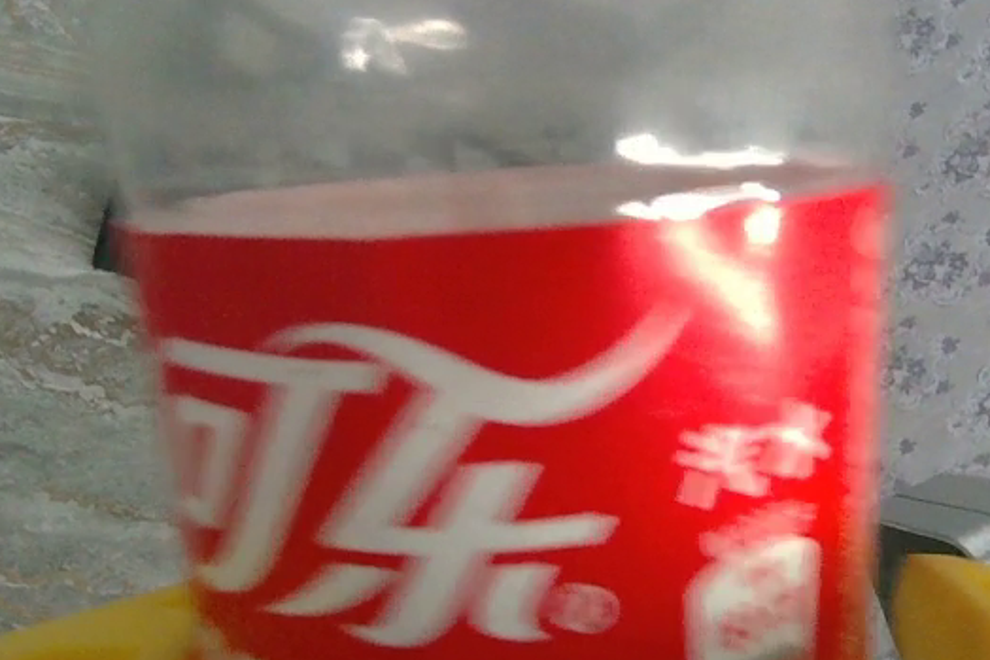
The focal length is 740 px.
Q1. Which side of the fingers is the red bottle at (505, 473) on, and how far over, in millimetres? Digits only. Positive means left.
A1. 7

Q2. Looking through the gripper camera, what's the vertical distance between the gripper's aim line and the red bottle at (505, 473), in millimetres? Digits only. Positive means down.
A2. -40

